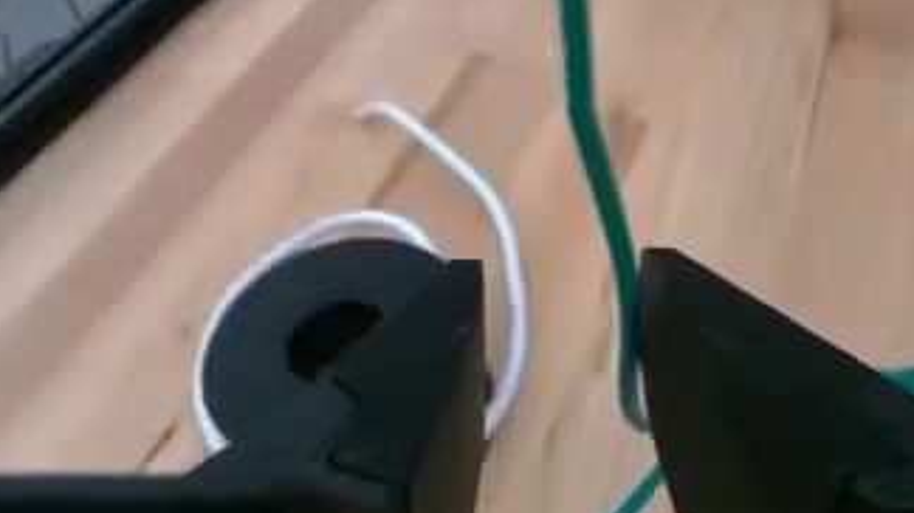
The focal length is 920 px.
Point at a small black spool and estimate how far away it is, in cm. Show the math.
Pixel: (334, 291)
Edges: (207, 398), (392, 241)
Span in the image = √((392 - 207)² + (398 - 241)²) = 243 px
True span ≈ 6.0 cm
Distance from the camera = focal length × true span / span in the image = 920 × 6.0 / 243 = 22.7 cm
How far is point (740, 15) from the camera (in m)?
0.357
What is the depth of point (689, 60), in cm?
34.0
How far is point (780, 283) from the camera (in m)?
0.258
